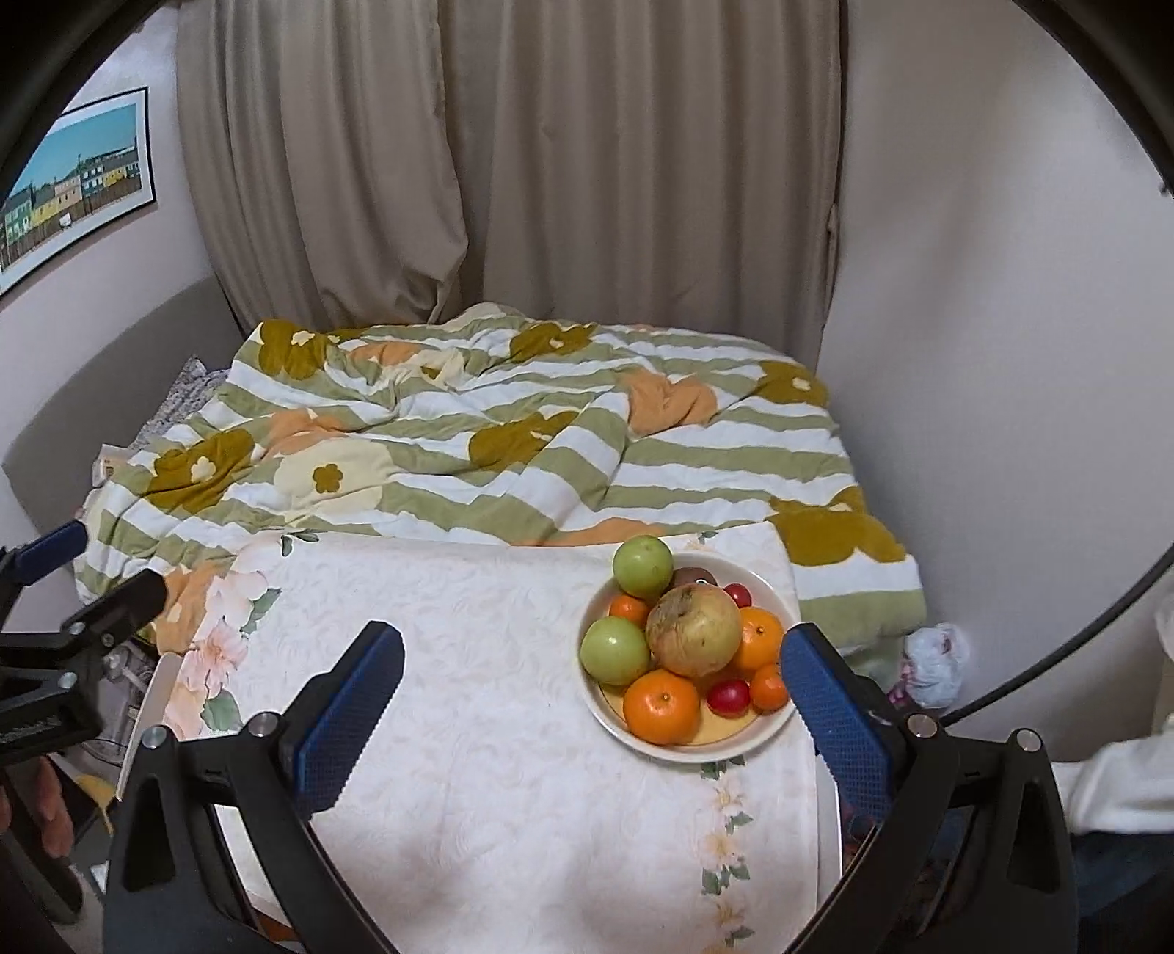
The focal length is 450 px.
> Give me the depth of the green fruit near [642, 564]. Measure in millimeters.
About 365 millimeters
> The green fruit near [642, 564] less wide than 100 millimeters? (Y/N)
Y
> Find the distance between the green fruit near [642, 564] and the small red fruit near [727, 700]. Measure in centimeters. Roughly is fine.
About 13 centimeters
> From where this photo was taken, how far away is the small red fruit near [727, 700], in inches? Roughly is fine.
About 13 inches
